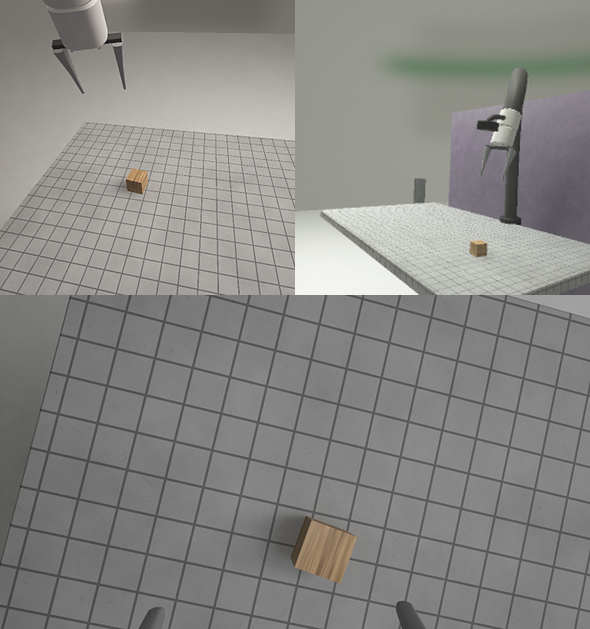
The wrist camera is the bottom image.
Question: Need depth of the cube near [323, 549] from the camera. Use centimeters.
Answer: 30.3 cm

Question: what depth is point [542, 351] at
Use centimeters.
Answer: 35.9 cm

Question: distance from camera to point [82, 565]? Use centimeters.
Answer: 32.1 cm

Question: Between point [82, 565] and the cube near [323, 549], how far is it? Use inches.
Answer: 6.9 in

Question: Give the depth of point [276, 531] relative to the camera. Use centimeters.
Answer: 33.5 cm

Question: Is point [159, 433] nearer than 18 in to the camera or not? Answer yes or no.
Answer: Yes

